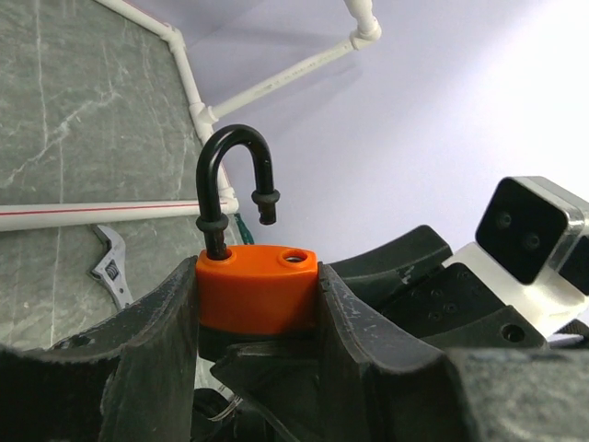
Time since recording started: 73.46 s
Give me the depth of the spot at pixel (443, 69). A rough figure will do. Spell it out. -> twenty-nine inches
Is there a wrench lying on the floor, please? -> Yes, there is.
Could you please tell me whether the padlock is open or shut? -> It is open.
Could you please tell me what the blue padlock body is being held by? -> The padlock body is actually orange, and it is held between the gripper's dark fingers.
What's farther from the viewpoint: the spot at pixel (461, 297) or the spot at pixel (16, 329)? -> the spot at pixel (16, 329)
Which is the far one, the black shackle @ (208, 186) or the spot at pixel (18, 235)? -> the spot at pixel (18, 235)
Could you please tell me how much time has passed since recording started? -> 73.46 seconds have passed since recording started.
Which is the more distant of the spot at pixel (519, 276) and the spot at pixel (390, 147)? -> the spot at pixel (390, 147)
